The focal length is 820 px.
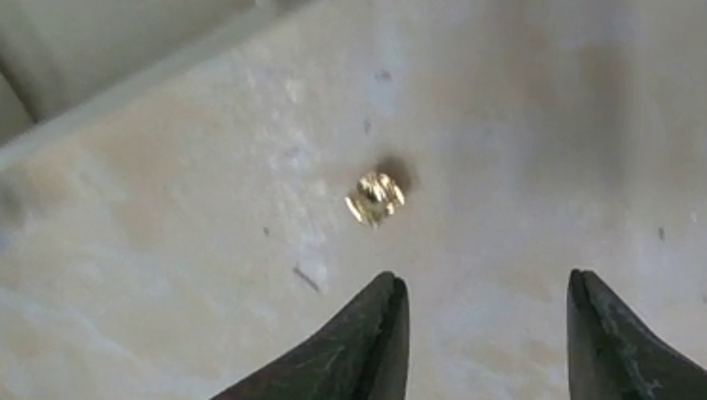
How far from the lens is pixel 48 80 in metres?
0.197

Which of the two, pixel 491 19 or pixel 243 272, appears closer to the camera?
pixel 491 19

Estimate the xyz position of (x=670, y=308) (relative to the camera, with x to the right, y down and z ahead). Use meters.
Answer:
(0.069, 0.024, 0.170)

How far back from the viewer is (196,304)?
0.216 metres

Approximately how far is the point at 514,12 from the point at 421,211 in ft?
0.162

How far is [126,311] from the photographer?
22.5cm

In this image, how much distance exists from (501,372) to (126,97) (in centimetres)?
10.2

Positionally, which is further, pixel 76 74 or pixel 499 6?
pixel 76 74

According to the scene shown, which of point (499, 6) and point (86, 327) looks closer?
point (499, 6)

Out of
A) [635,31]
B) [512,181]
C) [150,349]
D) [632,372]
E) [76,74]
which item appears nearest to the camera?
[632,372]

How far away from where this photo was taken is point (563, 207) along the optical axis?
169 millimetres

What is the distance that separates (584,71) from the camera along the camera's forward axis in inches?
6.08

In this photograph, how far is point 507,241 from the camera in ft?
0.581

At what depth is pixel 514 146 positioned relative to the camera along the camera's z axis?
167 millimetres

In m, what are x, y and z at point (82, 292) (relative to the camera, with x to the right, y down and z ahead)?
(-0.068, 0.024, 0.228)

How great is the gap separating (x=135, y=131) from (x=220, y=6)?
4.0 centimetres

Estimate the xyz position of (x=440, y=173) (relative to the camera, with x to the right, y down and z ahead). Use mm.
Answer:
(19, -6, 176)

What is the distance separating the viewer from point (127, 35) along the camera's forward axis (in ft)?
0.616

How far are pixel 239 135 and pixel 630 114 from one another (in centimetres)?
8.6

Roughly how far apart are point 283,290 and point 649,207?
0.090 meters

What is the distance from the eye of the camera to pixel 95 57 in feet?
0.633

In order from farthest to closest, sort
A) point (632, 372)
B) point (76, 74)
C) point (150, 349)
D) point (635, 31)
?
point (150, 349) → point (76, 74) → point (635, 31) → point (632, 372)

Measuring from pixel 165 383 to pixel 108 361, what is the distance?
1.7cm
